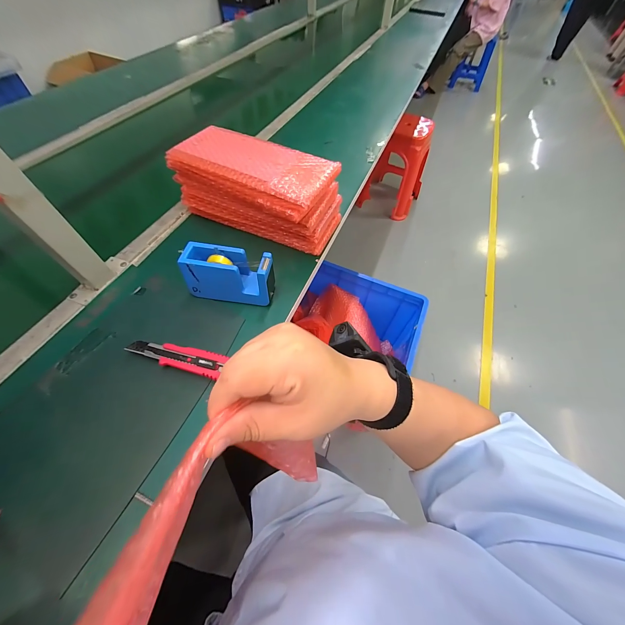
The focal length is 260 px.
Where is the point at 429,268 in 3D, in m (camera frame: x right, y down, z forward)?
(0.662, -0.250, 1.495)

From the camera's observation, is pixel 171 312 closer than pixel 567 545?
No

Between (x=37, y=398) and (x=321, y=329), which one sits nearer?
(x=37, y=398)

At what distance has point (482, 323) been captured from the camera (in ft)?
4.245

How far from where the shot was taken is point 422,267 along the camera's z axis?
4.959ft

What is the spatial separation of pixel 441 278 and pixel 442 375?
0.575 m

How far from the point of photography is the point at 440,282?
146.8cm

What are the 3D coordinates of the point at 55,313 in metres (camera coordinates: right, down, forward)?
(-0.396, 0.001, 0.405)

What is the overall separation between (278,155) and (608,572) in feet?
1.807

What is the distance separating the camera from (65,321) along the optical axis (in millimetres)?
400

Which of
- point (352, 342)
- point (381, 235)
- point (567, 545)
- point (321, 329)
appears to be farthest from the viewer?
point (381, 235)

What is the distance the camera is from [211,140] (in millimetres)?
479

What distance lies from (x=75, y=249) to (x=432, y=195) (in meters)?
2.017

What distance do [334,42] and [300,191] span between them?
6.315 ft

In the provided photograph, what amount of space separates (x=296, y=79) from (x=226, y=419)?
87.25 inches

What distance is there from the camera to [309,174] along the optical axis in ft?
1.378

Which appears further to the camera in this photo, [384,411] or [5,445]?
[5,445]

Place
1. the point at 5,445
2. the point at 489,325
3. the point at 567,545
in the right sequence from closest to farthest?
the point at 567,545, the point at 5,445, the point at 489,325

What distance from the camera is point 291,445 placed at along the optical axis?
0.678 ft

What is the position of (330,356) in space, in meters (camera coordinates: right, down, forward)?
(0.012, 0.029, 0.170)

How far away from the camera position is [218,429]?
0.466 feet

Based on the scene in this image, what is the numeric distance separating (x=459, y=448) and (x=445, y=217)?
5.623 ft

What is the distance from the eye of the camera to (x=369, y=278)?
0.955 m
